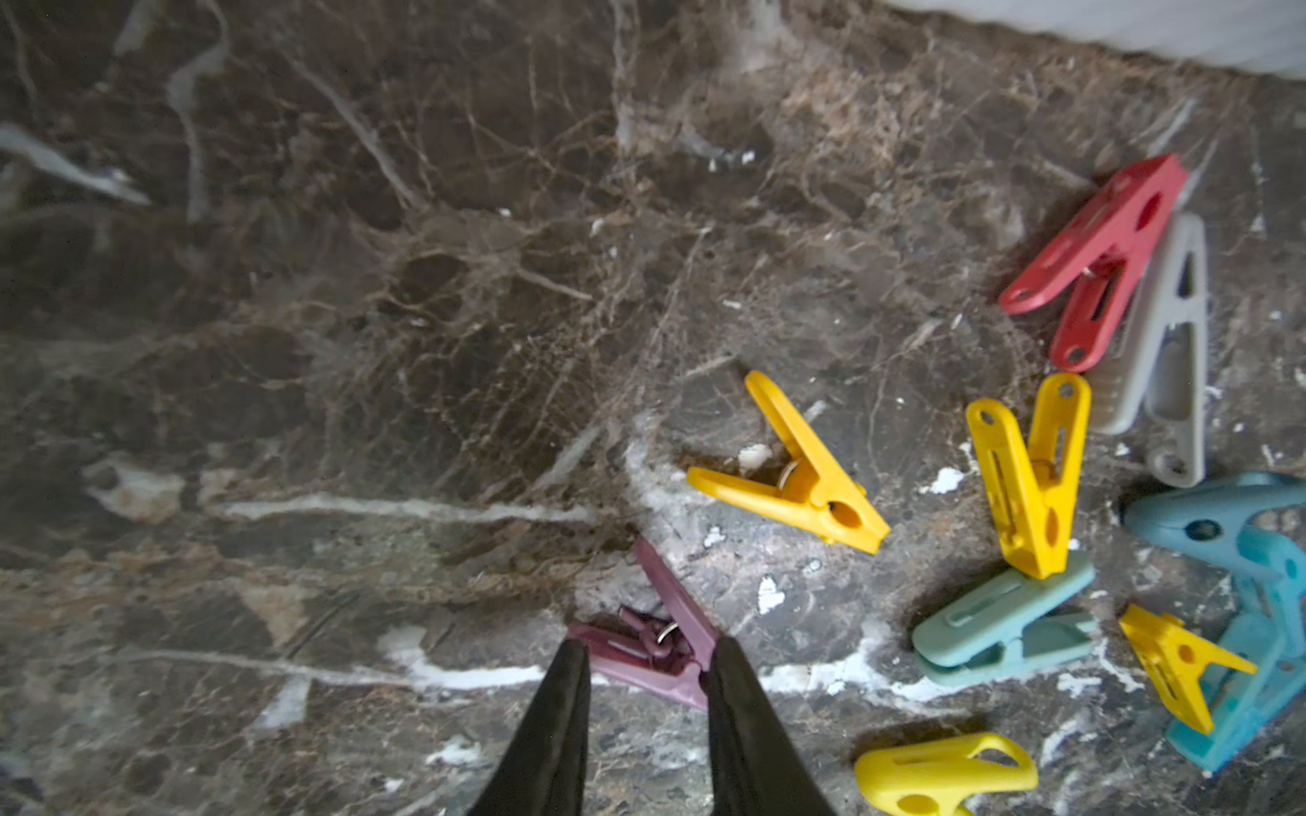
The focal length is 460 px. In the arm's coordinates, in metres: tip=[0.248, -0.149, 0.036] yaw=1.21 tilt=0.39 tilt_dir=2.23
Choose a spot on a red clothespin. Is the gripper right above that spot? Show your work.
Red clothespin: pixel (1104, 247)
Where the gripper would land: (625, 594)
Offset right in the image ≈ 0.125 m
Offset up in the image ≈ 0.085 m
Image right, in the arm's axes = (cos(yaw), sin(yaw)) = (cos(1.21), sin(1.21)) = (0.353, 0.936)
Image up, in the arm's axes = (-sin(yaw), cos(yaw)) = (-0.936, 0.353)
Move = offset right · image right + offset up · image up = 0.125 · (0.353, 0.936) + 0.085 · (-0.936, 0.353) = (-0.035, 0.147) m
Target = tip + move = (0.248, -0.149) + (-0.035, 0.147) = (0.213, -0.002) m
Distance to move = √((-0.035)² + 0.147²) = 0.151 m
Lined up (within 0.02 m)? 0.151 ≥ 0.02, so no
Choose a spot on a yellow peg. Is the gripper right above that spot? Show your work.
Yellow peg: pixel (818, 502)
Where the gripper would land: (625, 594)
Offset right in the image ≈ 0.047 m
Offset up in the image ≈ 0.024 m
Image right, in the arm's axes = (cos(yaw), sin(yaw)) = (cos(1.21), sin(1.21)) = (0.353, 0.936)
Image up, in the arm's axes = (-sin(yaw), cos(yaw)) = (-0.936, 0.353)
Move = offset right · image right + offset up · image up = 0.047 · (0.353, 0.936) + 0.024 · (-0.936, 0.353) = (-0.006, 0.052) m
Target = tip + move = (0.248, -0.149) + (-0.006, 0.052) = (0.242, -0.097) m
Distance to move = √((-0.006)² + 0.052²) = 0.052 m
Lined up (within 0.02 m)? 0.052 ≥ 0.02, so no
